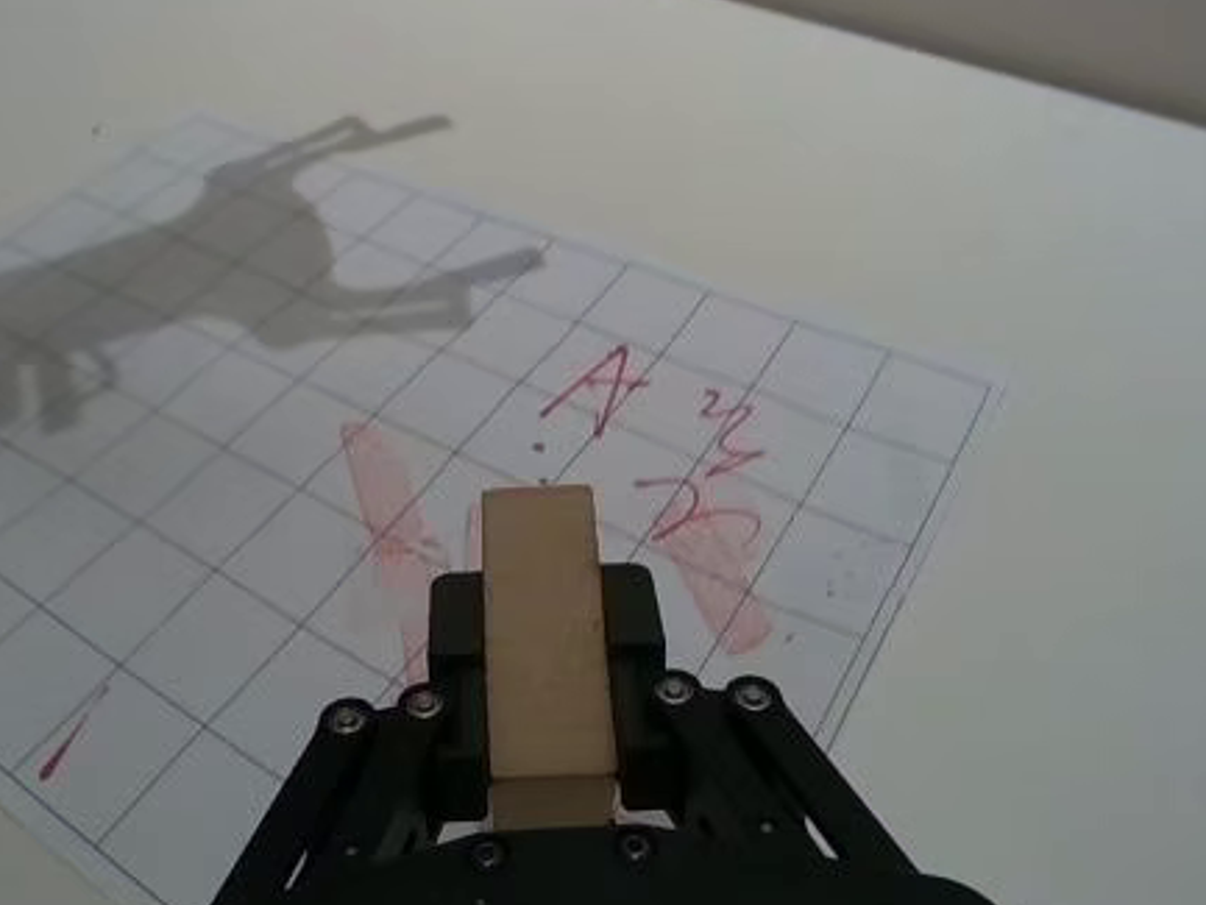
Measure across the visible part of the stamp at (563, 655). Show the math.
True size ≈ 1.7 cm
Edge pixels: (486, 660), (606, 653)
Size in pixels = √((606 - 486)² + (660 - 653)²) = 120 px
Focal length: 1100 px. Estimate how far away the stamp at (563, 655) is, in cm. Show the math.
Depth = focal length · true size / size in pixels = 1100 · 1.7 / 120 = 15.6 cm
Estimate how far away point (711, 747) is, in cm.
13.5
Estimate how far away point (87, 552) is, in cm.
24.6
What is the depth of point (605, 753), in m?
0.143
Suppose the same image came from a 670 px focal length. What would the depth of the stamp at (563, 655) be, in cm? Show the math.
Depth = focal length · true size / size in pixels = 670 · 1.7 / 120 = 9.5 cm
